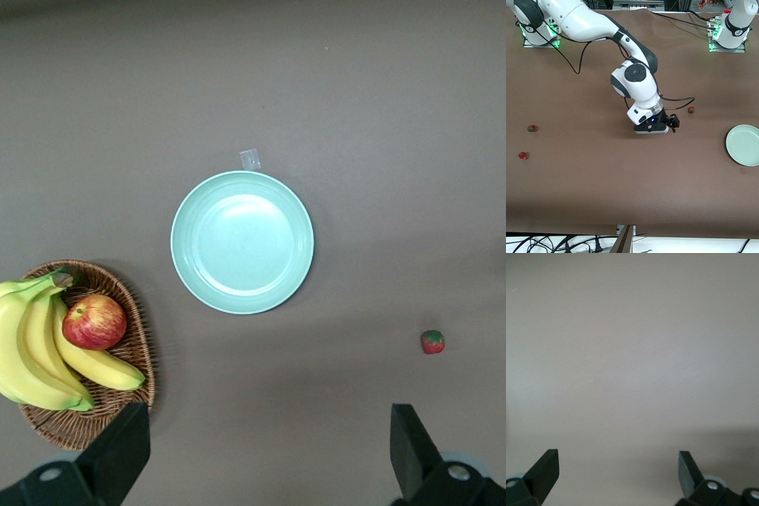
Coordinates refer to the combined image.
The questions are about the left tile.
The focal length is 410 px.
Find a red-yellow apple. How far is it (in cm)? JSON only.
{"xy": [93, 322], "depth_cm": 52.7}
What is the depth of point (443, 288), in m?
0.579
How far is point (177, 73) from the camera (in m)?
0.577
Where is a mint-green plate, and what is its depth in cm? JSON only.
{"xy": [242, 242], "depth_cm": 58.1}
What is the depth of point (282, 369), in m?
0.597
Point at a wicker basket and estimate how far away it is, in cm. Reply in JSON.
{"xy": [115, 289], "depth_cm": 57.2}
